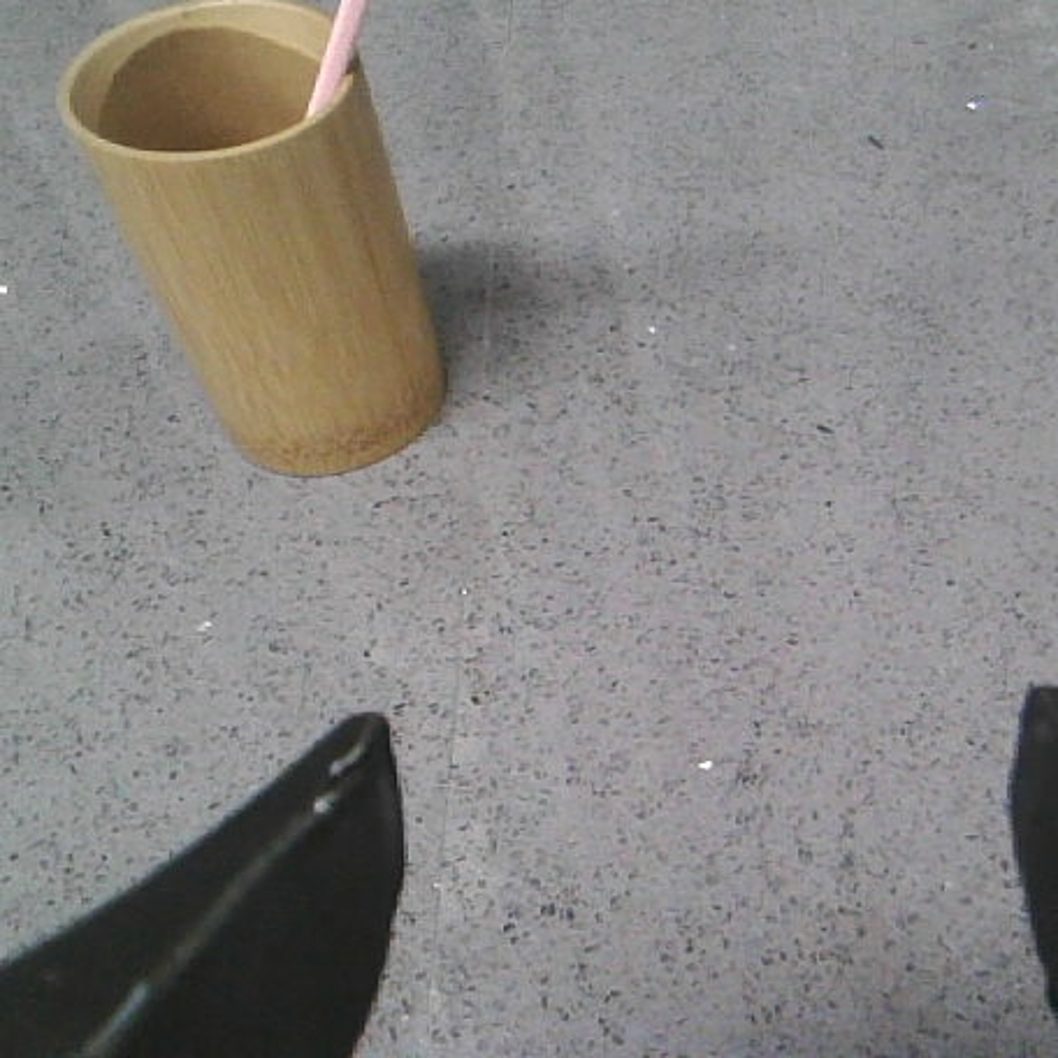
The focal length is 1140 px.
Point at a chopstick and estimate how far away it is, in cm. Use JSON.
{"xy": [349, 26], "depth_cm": 30.2}
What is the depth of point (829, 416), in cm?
40.8
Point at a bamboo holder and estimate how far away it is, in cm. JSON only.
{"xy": [265, 247], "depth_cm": 31.1}
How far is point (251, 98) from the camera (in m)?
0.35
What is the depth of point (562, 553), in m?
0.37
